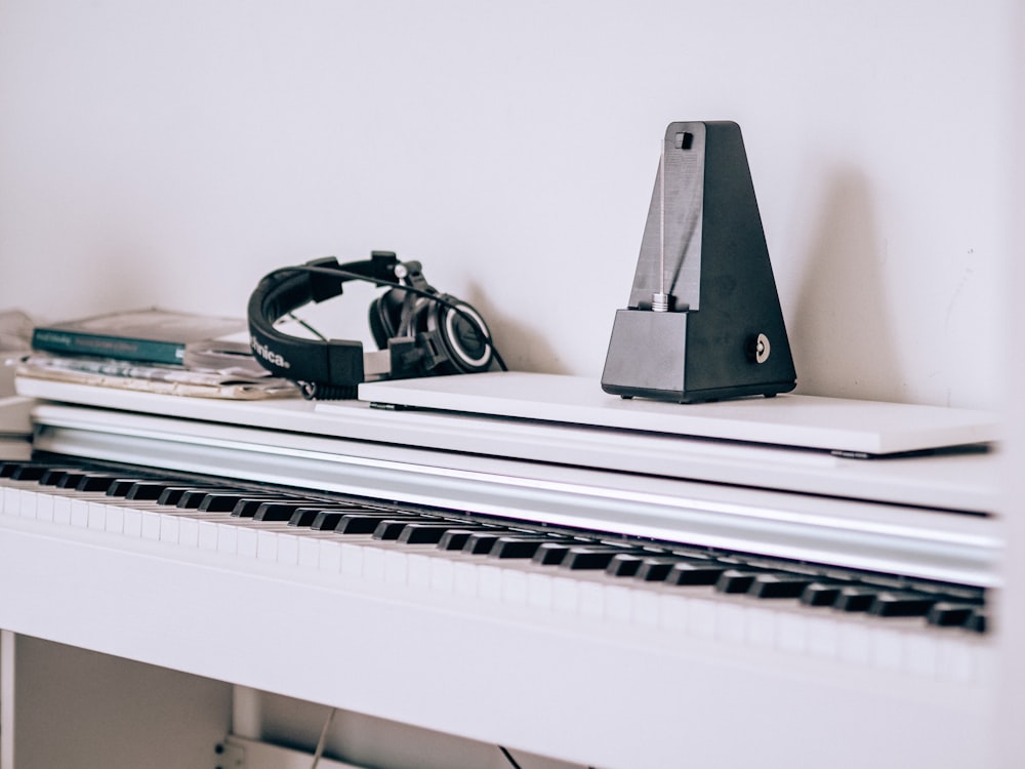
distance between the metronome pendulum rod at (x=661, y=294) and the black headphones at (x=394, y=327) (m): 0.30
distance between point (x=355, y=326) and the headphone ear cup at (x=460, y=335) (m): 0.21
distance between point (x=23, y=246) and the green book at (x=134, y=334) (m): 0.44
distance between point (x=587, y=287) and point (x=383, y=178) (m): 0.24
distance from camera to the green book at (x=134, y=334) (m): 1.52
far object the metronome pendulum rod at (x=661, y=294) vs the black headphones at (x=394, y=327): black headphones
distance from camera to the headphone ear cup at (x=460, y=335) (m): 1.43
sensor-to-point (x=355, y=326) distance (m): 1.62
